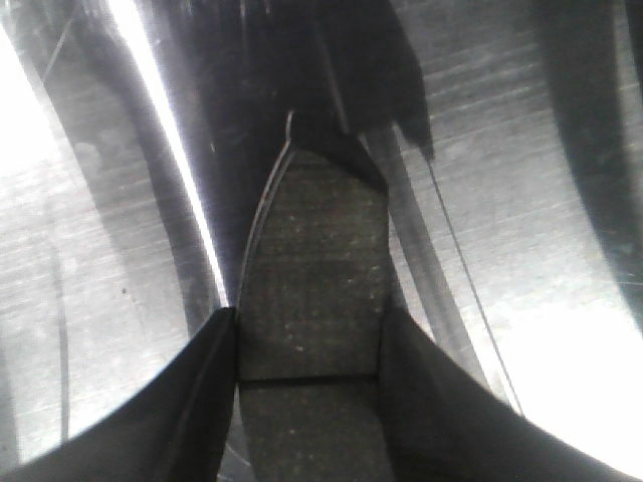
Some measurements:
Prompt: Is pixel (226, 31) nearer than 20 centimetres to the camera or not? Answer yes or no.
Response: yes

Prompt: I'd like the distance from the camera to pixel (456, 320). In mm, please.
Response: Maybe 150 millimetres.

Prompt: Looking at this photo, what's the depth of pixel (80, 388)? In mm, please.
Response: 152 millimetres or so.

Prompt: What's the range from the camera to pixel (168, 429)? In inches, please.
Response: Its depth is about 3 inches.

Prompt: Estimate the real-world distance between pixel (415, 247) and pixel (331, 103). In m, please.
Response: 0.05 metres or so.

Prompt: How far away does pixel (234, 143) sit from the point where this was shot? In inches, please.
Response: 5 inches, roughly.

